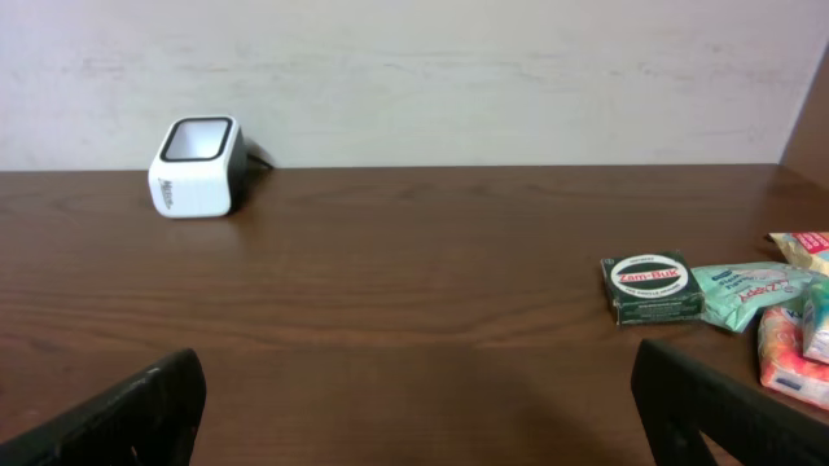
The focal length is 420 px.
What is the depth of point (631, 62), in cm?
55.4
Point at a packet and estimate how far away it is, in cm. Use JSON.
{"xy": [744, 286], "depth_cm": 33.8}
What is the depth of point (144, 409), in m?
0.073
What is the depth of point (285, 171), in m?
0.614
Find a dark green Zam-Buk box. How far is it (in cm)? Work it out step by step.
Position in the image: (654, 291)
Endpoints: (608, 293), (697, 283)
Apparent size = sqrt((697 - 608)^2 + (293 - 283)^2) = 90 px
Real size: about 7.1 cm
Distance from the camera = focal length * real size / apparent size = 420 * 7.1 / 90 = 33.1 cm
